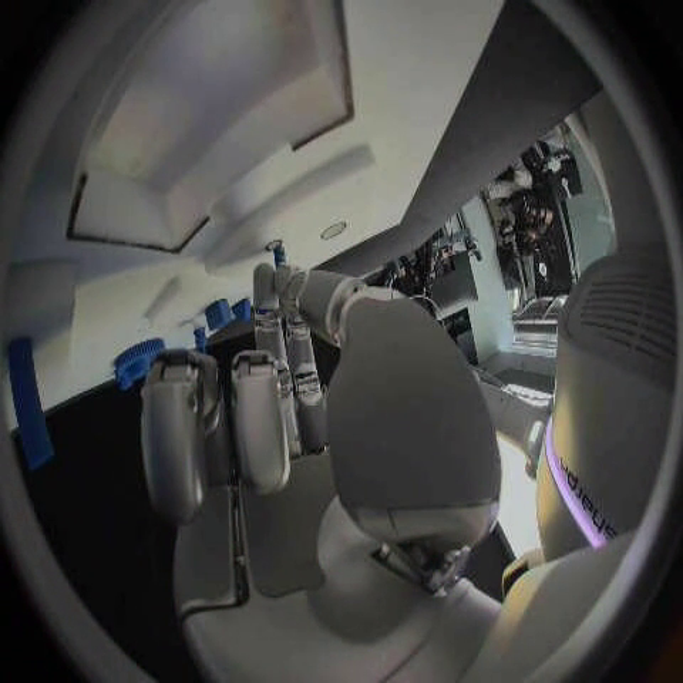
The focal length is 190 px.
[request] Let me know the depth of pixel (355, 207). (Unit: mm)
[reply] Pixel (355, 207) sits about 127mm away.
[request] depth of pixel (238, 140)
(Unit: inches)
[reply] Looks like 1.3in.
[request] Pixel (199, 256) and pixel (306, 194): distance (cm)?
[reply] I get 6.6cm.
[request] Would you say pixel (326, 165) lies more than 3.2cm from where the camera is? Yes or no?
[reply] yes
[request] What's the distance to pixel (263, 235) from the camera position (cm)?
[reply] It's roughly 10.1cm from the lens.
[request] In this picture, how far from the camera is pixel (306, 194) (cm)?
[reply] Estimated at 8.5cm.
